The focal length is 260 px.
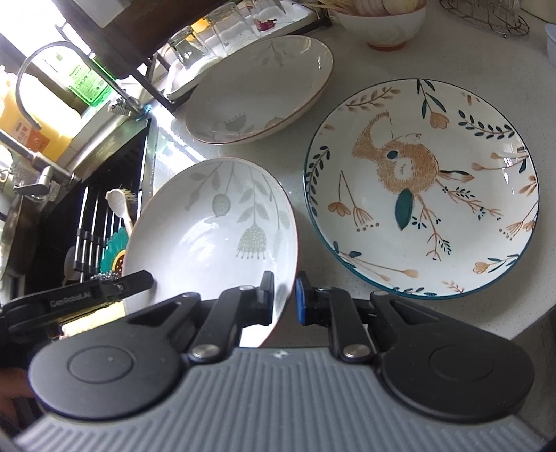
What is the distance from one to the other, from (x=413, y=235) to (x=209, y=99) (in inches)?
10.99

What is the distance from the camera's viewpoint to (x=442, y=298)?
118 mm

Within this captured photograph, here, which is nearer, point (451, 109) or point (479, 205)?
point (479, 205)

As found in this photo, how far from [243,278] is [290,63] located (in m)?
0.263

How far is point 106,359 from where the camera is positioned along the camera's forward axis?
4.3 centimetres

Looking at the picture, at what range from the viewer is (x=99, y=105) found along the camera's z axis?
0.474 meters

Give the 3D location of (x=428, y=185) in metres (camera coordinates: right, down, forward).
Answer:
(0.110, -0.021, 0.170)

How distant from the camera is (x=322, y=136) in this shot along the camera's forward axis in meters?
0.200

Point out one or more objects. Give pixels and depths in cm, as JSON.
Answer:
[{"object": "small filled bowl", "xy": [386, 25], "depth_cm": 19.6}, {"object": "orange bird", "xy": [419, 187], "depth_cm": 17.3}]

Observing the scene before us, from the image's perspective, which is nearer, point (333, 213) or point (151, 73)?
point (333, 213)

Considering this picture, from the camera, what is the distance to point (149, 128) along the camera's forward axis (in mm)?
395

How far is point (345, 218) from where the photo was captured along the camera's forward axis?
7.19 inches

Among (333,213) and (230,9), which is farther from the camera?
(230,9)

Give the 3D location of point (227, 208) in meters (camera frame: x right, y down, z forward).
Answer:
(-0.044, -0.005, 0.208)

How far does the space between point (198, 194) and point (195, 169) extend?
2.3 cm

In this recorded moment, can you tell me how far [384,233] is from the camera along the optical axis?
0.171 meters

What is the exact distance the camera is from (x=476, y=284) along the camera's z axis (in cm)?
11.4

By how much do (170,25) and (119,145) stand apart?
24.4 cm
